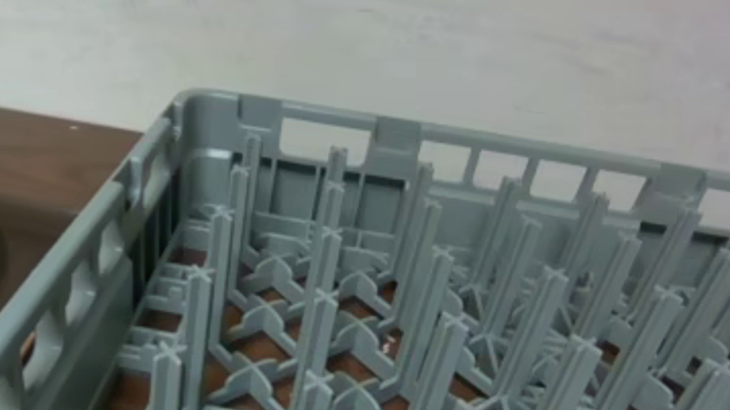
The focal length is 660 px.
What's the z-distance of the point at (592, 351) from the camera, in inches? 11.0 inches
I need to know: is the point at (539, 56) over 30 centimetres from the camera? yep
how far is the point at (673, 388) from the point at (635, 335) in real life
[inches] 3.6 inches
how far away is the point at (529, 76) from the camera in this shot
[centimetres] 57.7 centimetres
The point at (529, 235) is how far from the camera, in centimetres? 39.7 centimetres
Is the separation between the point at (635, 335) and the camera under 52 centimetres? yep
